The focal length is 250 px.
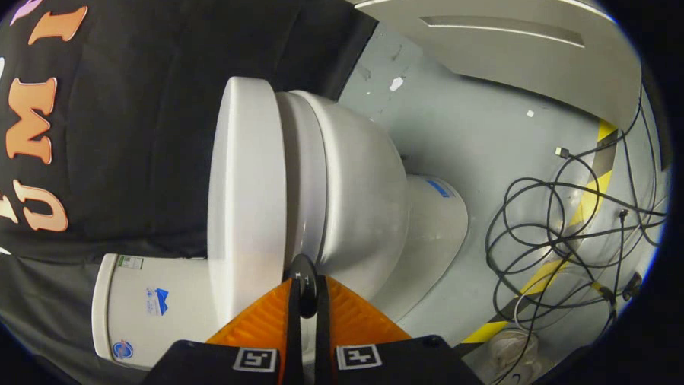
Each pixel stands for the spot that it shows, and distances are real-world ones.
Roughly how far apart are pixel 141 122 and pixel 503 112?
1026 millimetres

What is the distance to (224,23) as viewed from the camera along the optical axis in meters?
0.55

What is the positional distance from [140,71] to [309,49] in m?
0.61

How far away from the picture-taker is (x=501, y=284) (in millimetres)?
328

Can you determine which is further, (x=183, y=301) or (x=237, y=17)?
(x=237, y=17)

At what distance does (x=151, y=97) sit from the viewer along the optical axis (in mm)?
590

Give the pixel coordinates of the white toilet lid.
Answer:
(245, 187)

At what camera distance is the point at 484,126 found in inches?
16.13

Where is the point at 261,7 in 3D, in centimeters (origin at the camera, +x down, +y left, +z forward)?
(-69.7, 23.7, 56.2)

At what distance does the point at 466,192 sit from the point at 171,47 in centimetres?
92.5

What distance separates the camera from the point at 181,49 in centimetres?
53.7

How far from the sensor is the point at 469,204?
42.4cm

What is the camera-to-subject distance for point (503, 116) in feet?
1.22

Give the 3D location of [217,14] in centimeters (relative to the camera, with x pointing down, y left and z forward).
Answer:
(-64.9, 36.7, 51.2)

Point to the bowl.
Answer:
(359, 195)

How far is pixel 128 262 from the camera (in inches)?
18.16

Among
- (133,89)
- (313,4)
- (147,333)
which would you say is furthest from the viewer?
(313,4)

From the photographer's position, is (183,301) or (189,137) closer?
(183,301)

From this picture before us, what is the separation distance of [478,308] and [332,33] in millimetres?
1039
